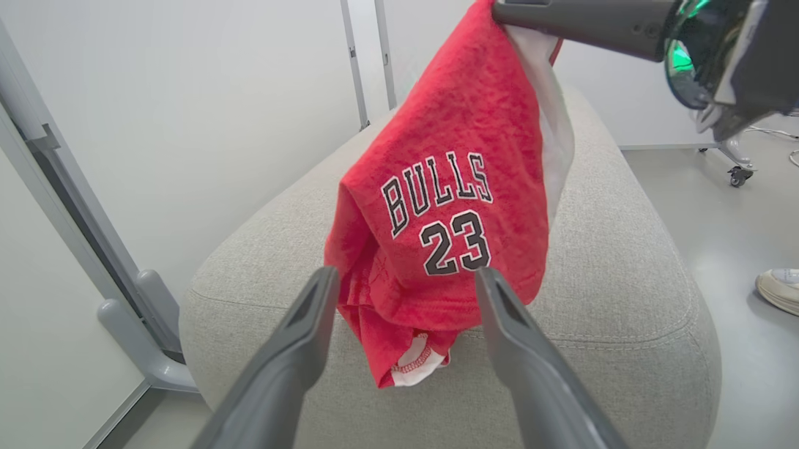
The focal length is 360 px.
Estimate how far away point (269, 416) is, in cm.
6.4
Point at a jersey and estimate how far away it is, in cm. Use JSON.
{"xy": [453, 206], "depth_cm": 17.4}
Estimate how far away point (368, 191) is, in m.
0.161
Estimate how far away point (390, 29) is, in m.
1.292
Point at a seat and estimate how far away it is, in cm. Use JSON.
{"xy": [608, 278], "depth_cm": 29.3}
